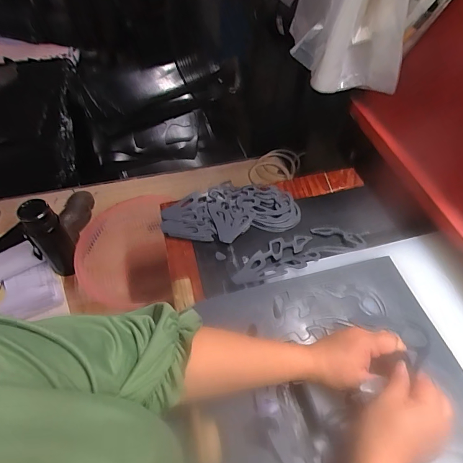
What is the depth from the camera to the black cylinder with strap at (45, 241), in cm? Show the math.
Edges: (28, 200), (71, 275)
Actual size parallel to the image plane ≈ 20.4 cm
Apparent size = √((71 − 28)² + (275 − 200)²) = 86 px
Focal length ≈ 350 px
Distance = focal length × actual size / apparent size = 350 × 20.4 / 86 = 83.0 cm
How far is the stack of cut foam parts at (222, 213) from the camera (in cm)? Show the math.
Edges: (160, 213), (301, 213)
Actual size parallel to the image plane ≈ 27.2 cm
Apparent size = 301 − 160 = 141 px
Distance = focal length × actual size / apparent size = 350 × 27.2 / 141 = 67.5 cm
